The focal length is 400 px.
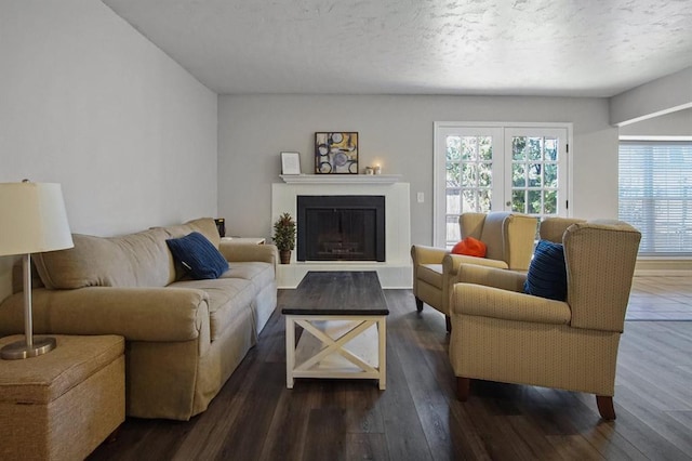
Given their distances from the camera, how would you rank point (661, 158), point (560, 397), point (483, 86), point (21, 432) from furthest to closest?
point (661, 158) → point (483, 86) → point (560, 397) → point (21, 432)

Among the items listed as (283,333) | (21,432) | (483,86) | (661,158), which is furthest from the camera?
(661,158)

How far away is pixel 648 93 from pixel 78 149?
5878mm

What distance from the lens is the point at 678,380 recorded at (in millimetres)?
2527

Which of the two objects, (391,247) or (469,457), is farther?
(391,247)

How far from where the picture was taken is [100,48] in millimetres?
2854

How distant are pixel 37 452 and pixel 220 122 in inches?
179

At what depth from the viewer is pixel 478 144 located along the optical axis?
542 cm

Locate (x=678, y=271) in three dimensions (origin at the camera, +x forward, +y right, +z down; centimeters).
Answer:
(623, 512, 62)

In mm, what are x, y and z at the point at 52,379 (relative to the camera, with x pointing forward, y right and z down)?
(1428, -1036, 525)

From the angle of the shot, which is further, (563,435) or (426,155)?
(426,155)

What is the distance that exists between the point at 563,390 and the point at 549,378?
0.23m

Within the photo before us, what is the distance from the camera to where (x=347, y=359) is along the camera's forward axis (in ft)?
8.22

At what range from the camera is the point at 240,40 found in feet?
11.7

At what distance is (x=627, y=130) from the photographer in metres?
6.09

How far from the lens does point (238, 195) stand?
212 inches

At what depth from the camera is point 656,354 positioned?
2971 mm

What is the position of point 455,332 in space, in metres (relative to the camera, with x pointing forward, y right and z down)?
(2.20, 0.60, 0.56)

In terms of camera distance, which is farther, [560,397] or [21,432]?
[560,397]

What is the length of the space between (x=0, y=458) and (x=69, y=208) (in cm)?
157

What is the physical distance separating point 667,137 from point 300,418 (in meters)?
7.06

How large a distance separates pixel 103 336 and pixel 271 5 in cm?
245

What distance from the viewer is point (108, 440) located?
5.98 feet
